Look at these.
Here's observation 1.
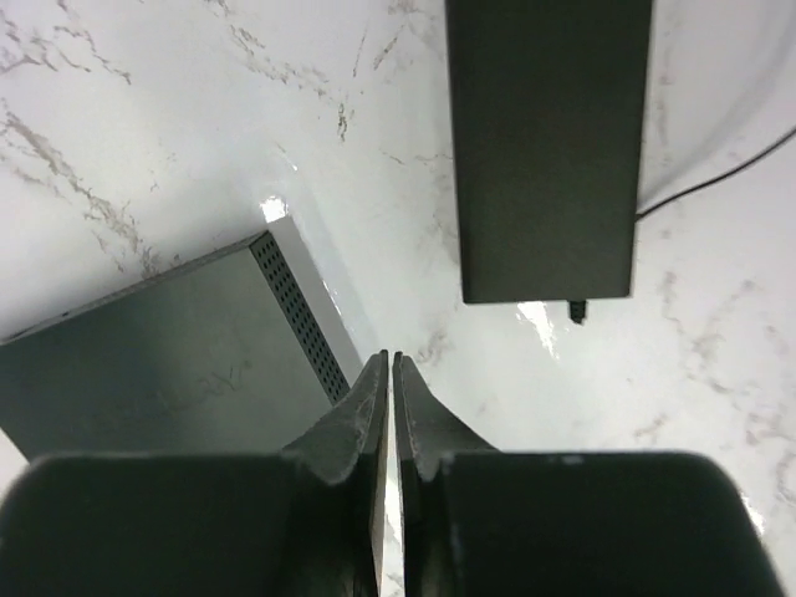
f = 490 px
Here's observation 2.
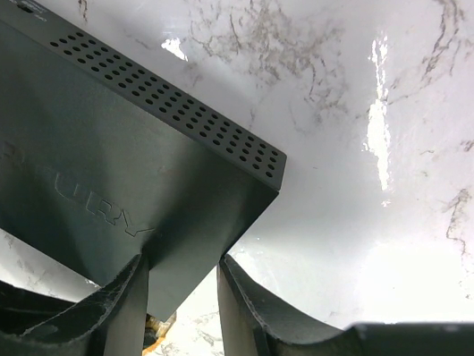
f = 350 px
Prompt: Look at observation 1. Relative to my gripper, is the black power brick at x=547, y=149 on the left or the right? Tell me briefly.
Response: For the black power brick at x=547, y=149, it's right.

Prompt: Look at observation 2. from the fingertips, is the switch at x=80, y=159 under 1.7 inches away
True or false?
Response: False

